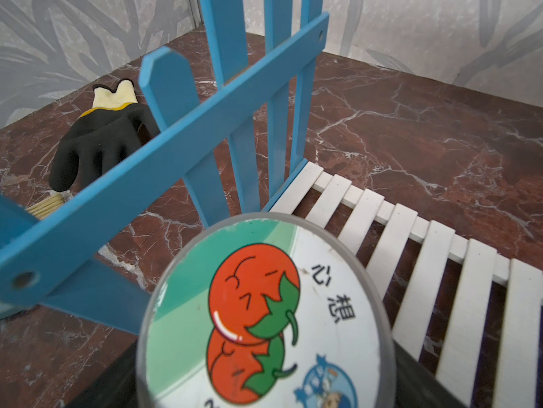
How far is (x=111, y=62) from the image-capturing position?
0.485 meters

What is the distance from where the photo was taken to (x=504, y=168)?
27.3cm

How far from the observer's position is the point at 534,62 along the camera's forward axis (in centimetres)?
33.8

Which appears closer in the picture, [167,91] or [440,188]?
[167,91]

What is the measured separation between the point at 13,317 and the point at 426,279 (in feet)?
1.145

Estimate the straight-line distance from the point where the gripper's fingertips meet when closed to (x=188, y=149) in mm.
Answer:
82

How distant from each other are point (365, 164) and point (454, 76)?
0.881 ft

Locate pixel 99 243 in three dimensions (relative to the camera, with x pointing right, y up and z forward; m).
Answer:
(-0.065, -0.014, 0.084)

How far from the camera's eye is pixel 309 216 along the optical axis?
0.719 feet

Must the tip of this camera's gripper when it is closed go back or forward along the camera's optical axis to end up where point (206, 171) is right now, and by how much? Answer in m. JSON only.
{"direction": "forward", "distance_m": 0.030}

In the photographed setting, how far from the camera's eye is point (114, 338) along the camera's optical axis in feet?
0.593

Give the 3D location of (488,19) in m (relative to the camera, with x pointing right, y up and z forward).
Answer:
(0.306, 0.242, 0.336)

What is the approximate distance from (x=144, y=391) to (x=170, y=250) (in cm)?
17.4

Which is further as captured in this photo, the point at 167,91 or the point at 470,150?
the point at 470,150

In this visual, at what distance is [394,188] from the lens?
260 mm

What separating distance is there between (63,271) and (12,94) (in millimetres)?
528

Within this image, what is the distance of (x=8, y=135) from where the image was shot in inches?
13.10

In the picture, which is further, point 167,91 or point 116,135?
point 116,135

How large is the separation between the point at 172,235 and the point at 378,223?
0.680 ft

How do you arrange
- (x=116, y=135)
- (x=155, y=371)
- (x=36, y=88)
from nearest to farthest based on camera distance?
1. (x=155, y=371)
2. (x=116, y=135)
3. (x=36, y=88)

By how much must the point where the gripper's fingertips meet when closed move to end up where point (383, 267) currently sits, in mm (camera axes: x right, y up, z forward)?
(95, 3, 97)

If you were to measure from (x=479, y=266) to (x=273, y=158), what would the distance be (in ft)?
0.609

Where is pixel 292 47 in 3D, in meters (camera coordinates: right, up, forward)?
(0.012, 0.086, 0.136)

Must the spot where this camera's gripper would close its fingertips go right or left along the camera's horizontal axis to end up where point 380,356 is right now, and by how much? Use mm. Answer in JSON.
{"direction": "right", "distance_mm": 33}

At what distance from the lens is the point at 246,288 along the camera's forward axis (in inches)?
2.94

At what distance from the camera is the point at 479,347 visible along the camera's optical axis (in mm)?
159

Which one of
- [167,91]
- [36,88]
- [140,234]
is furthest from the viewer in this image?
[36,88]
